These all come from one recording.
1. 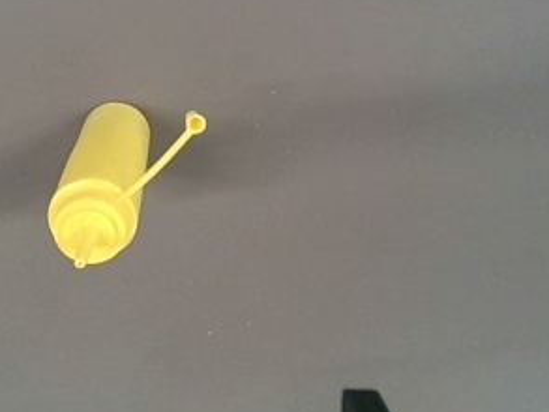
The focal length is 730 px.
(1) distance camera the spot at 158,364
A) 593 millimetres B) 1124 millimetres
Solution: A)
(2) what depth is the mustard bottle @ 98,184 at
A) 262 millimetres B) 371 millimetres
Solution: B)
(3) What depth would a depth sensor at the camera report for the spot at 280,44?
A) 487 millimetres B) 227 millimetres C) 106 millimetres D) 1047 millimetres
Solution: A)
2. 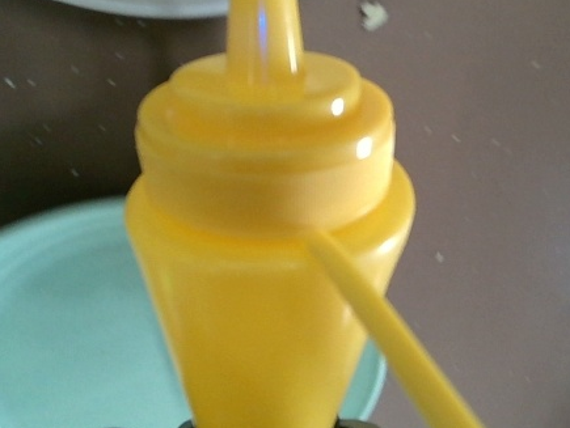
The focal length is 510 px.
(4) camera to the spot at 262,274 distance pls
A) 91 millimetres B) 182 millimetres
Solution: A)
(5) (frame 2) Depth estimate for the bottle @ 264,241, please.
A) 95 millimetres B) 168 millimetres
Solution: A)
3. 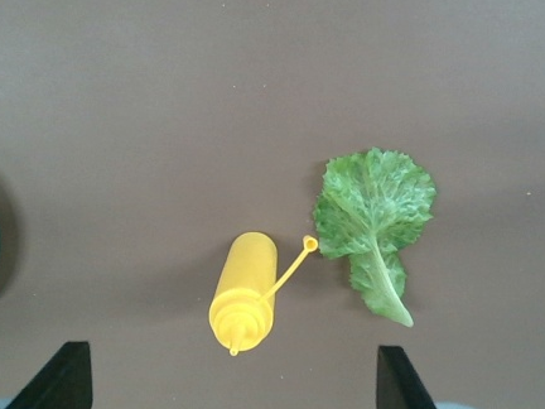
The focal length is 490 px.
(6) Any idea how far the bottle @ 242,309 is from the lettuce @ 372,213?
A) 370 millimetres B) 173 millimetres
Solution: B)
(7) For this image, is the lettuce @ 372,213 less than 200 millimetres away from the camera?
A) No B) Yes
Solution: A)
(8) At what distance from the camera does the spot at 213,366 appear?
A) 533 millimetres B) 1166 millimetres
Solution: A)
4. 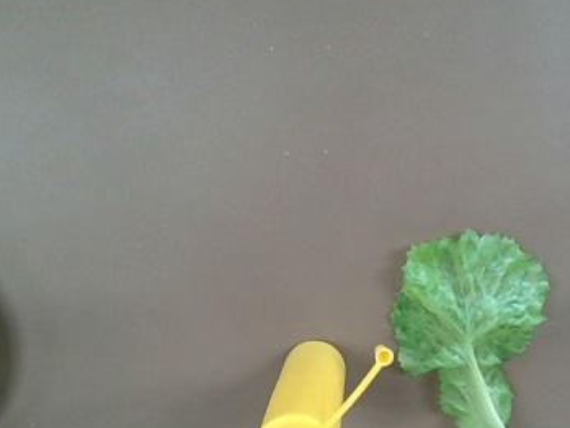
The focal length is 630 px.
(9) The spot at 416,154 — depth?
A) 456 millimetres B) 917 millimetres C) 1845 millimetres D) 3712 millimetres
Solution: A)
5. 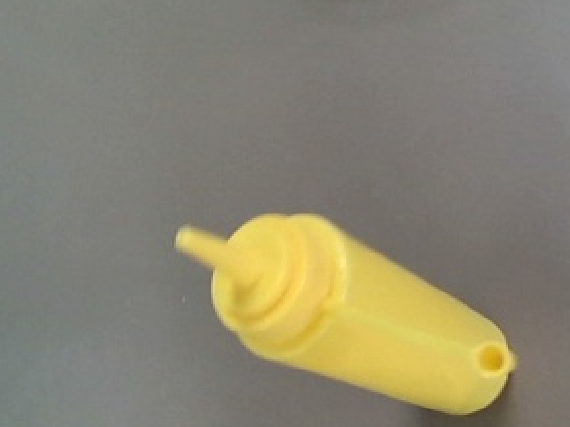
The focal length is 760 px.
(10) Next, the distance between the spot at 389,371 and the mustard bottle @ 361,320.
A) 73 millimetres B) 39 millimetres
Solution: B)
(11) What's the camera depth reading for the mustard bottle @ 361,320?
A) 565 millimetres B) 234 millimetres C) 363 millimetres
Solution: B)
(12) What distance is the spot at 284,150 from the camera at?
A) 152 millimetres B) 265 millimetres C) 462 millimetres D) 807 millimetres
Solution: C)
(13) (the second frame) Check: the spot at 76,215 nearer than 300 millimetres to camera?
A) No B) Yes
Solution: B)
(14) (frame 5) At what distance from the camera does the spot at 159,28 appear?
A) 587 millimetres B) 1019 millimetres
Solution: A)
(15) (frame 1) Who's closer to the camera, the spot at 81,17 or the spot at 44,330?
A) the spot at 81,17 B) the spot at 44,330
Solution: A)
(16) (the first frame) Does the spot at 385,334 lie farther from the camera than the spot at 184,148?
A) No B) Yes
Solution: B)
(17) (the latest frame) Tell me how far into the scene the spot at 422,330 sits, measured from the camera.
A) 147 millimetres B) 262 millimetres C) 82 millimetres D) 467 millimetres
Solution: B)
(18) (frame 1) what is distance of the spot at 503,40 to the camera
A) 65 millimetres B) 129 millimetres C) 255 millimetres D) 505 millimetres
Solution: D)
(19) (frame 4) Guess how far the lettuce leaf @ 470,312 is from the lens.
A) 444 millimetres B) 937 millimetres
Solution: A)
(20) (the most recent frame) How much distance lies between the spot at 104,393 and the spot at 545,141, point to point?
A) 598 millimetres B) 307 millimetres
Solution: B)
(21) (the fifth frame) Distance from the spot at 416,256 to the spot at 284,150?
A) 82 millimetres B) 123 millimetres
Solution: B)
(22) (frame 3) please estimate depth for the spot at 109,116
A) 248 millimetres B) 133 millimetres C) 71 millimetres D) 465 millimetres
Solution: D)
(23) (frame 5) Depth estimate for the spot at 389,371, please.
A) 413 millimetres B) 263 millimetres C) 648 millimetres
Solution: B)
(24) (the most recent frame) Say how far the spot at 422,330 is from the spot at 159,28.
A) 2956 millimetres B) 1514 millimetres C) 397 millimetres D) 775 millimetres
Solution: C)
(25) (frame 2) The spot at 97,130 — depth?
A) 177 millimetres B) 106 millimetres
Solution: A)
